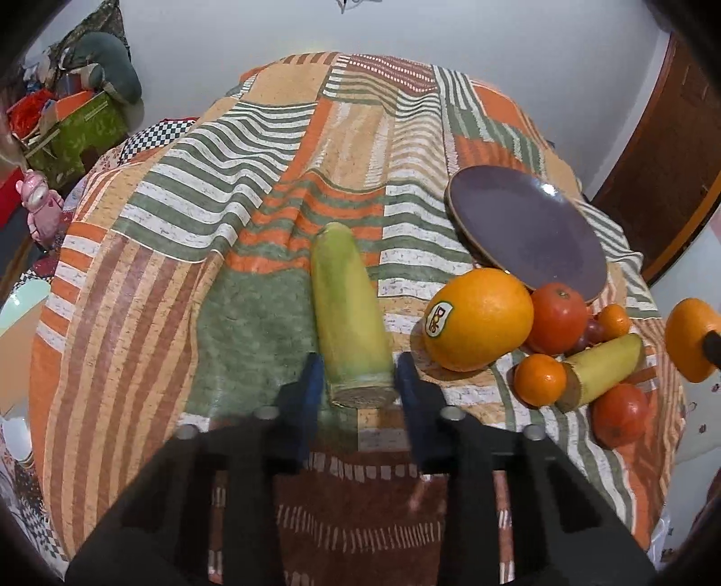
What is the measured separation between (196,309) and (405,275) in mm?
134

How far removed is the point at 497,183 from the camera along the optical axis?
0.886 ft

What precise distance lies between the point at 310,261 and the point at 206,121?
25.5 cm

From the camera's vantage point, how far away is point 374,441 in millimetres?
119

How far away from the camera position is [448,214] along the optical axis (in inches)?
9.15

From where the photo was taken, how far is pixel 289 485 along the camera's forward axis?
0.323ft

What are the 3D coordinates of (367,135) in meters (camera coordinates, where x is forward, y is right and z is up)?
(0.298, 0.007, 0.187)

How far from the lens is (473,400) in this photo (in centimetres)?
13.8

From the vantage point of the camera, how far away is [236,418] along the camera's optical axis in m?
0.11

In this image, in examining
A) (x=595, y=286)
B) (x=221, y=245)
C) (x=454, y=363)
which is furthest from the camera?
(x=595, y=286)

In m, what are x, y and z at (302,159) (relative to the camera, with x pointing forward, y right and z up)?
(0.265, -0.062, 0.139)

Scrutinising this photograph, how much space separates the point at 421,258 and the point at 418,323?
53mm

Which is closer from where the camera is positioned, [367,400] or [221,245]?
[367,400]

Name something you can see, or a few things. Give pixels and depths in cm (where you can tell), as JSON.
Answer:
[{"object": "green-yellow corn cob", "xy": [347, 307], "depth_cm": 13.6}, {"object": "green box", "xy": [77, 131]}, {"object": "plate", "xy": [527, 226], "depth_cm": 24.8}, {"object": "mandarin", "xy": [540, 380], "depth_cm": 12.6}, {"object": "tomato", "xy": [559, 318], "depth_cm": 14.0}, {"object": "pink toy", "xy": [41, 208]}]

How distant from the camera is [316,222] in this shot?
21.0 centimetres

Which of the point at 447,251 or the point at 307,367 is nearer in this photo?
the point at 307,367

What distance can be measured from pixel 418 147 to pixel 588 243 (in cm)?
22.5

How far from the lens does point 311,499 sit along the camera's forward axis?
0.09m
